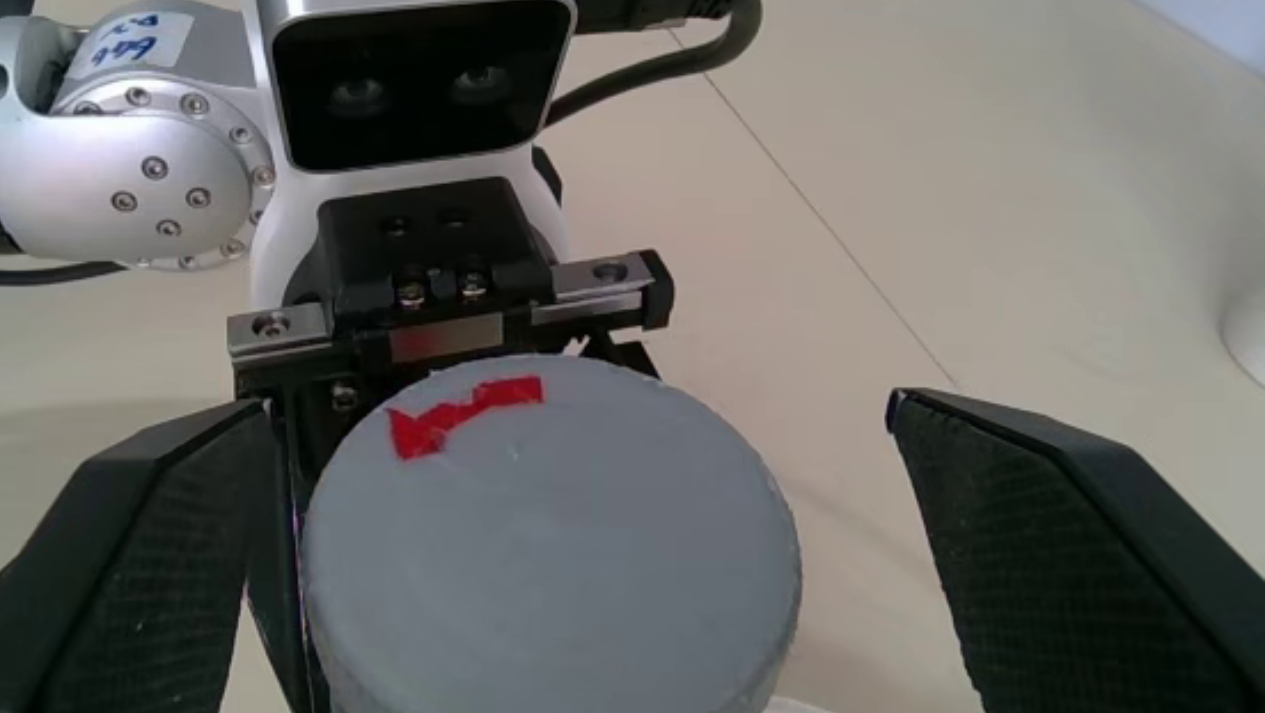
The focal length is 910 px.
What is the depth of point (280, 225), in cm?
16.7
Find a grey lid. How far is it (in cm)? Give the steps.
Location: (555, 597)
Edges: (308, 582), (798, 582)
Span in the image = 798 − 308 = 490 px
True span ≈ 4.4 cm
Distance from the camera = focal length × true span ÷ span in the image = 910 × 4.4 ÷ 490 = 8.2 cm
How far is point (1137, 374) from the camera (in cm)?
37.5
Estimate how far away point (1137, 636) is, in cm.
6.4
